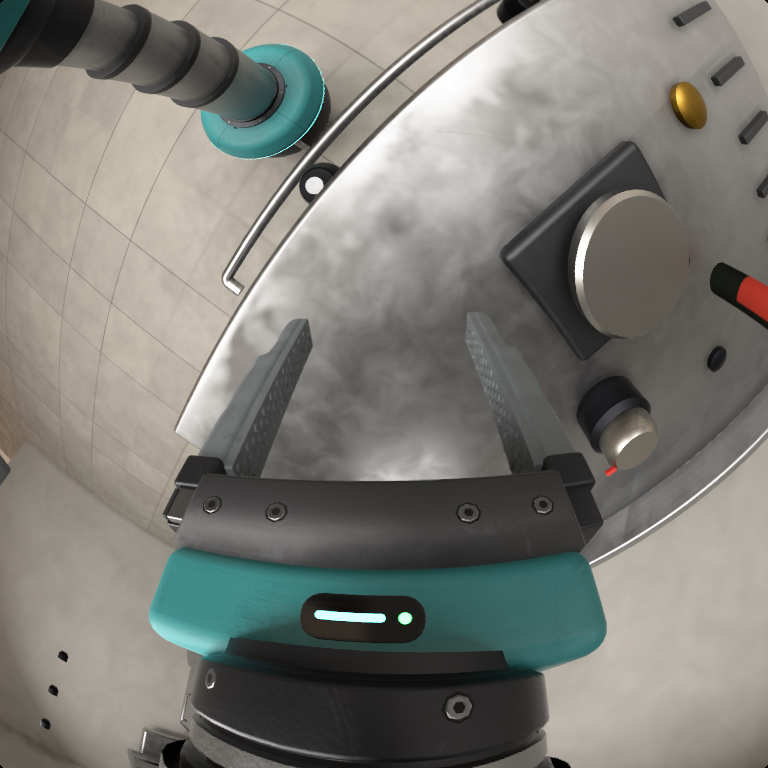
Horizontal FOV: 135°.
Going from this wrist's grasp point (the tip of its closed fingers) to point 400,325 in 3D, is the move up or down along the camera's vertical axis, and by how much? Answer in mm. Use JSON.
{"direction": "up", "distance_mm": 42}

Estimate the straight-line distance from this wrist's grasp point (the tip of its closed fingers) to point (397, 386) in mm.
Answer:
276

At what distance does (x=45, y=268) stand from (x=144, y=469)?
1.697m

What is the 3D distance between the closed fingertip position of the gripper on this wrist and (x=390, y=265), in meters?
0.208

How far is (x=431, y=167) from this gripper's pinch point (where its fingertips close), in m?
0.231

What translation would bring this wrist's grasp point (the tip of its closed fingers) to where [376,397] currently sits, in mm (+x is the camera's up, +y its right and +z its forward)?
(-47, -12, 285)

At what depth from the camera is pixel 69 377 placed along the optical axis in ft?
5.164

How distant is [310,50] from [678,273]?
1314 millimetres

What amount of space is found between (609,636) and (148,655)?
4.032 meters

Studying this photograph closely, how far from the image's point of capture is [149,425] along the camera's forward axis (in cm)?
177.6

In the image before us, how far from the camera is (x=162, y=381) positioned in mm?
1564

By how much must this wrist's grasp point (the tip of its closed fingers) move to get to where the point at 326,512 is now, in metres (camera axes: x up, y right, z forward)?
(-0.053, -0.013, -0.108)

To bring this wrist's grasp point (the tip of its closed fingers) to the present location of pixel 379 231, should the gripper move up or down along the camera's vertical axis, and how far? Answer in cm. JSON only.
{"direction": "up", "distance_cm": 13.5}

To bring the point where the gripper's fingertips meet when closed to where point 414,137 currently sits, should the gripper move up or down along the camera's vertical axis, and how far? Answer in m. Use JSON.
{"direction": "up", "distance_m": 0.221}

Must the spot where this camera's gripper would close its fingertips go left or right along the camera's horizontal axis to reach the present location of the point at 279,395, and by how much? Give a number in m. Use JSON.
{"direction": "left", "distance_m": 0.042}

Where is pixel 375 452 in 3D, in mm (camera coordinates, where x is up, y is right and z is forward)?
(-110, -14, 514)

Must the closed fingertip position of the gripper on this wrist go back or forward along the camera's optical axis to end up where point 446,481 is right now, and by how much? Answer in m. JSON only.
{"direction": "back", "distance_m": 0.103}

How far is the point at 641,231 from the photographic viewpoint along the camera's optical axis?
0.771 feet

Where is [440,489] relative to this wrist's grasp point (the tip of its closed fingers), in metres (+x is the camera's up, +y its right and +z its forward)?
(-0.049, 0.009, -0.105)

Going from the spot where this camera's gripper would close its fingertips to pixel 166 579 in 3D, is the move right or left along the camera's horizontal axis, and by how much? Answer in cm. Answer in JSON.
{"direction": "left", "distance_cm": 4.2}
